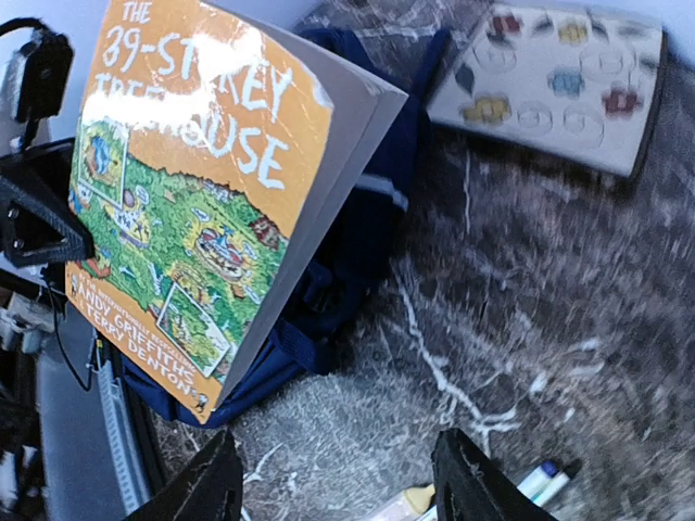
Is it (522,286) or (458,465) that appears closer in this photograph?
(458,465)

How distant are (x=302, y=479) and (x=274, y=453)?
39 millimetres

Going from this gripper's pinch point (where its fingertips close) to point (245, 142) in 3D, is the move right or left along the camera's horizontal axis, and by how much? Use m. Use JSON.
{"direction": "left", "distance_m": 0.032}

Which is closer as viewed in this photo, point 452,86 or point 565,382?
point 565,382

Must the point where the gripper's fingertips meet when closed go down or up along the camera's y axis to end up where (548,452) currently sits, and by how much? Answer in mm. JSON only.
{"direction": "down", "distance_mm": 74}

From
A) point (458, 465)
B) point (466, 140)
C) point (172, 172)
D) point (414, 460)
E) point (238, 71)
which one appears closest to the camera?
point (458, 465)

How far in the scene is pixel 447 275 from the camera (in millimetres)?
286

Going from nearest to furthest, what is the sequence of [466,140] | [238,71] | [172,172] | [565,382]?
[238,71] → [172,172] → [565,382] → [466,140]

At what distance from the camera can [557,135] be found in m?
0.261

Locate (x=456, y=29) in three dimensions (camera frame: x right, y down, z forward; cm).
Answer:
(14.9, -28.9, 38.8)

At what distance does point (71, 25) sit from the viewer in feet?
1.506

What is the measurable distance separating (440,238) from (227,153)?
0.714ft

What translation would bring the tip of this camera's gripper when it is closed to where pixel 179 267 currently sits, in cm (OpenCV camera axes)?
(-7.0, -4.9, 6.1)

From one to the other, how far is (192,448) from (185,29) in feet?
1.314

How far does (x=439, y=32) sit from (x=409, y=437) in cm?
45.3

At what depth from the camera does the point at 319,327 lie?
0.293m

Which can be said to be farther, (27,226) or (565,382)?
(565,382)

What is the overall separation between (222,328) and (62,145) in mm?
191

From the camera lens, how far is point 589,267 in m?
0.225

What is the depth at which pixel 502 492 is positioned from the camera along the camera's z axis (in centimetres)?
6.1

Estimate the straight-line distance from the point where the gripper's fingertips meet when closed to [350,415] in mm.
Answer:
204

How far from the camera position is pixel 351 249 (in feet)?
0.928

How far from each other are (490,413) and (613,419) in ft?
0.286

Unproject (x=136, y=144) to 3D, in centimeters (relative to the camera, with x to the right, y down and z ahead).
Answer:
(-8.8, -5.1, 14.1)

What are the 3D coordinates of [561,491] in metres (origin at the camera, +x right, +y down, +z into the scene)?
(0.145, 0.149, 0.179)

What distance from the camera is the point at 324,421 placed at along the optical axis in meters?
0.293

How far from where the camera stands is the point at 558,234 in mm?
247
